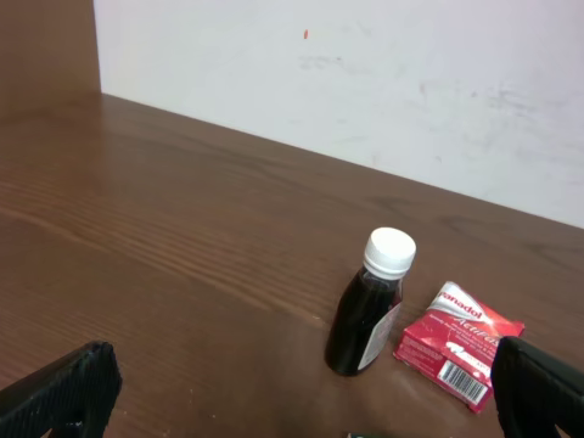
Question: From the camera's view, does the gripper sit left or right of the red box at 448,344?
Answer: Left

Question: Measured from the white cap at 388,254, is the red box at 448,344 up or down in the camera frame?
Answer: Down

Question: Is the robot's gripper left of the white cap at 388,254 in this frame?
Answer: Yes

